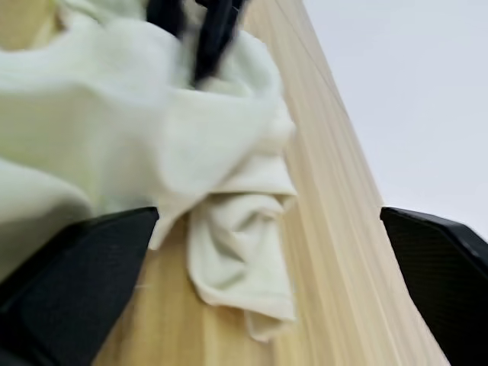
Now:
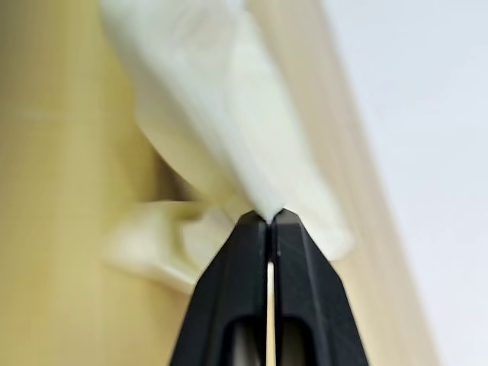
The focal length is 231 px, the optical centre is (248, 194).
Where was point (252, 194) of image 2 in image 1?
moved
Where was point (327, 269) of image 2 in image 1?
on the gripper
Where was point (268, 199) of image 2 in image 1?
moved
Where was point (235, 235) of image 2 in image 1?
on the gripper
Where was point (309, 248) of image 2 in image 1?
on the gripper
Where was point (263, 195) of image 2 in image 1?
moved
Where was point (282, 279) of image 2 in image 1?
on the gripper
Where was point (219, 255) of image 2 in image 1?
on the gripper
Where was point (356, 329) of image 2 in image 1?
on the gripper
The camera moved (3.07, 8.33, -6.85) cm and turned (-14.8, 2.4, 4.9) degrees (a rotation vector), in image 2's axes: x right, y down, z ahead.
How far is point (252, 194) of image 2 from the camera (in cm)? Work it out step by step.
Same point in image 1: it moved, so can't triangulate
Depth by eye: about 8.4 cm
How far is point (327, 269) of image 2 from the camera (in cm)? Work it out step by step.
Same point in image 1: it moves with the camera, so can't triangulate
Depth by eye: about 6.2 cm
